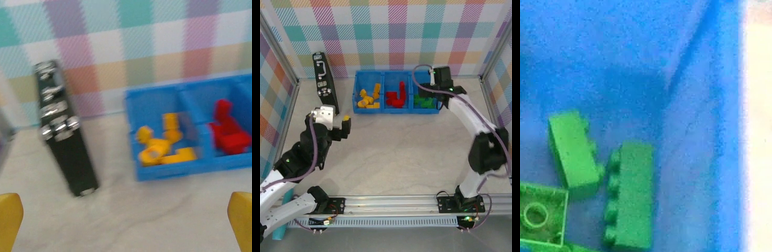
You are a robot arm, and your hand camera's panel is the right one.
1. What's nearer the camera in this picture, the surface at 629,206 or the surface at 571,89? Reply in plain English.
Between the surface at 629,206 and the surface at 571,89, the one that comes first in depth is the surface at 629,206.
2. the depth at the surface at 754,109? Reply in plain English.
The surface at 754,109 lies at roughly 0.359 m from the camera.
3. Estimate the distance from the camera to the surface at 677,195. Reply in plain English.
The surface at 677,195 appears at a camera distance of 0.263 m.
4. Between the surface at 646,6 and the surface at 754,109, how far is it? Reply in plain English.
The surface at 754,109 and the surface at 646,6 are 0.115 m apart.
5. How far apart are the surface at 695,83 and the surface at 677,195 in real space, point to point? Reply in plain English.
The direct distance between the surface at 695,83 and the surface at 677,195 works out to 0.061 m.
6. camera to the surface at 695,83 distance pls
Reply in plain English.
The distance from the camera to the surface at 695,83 is 0.269 m.
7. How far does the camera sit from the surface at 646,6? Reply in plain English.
The surface at 646,6 is at a depth of 0.296 m.
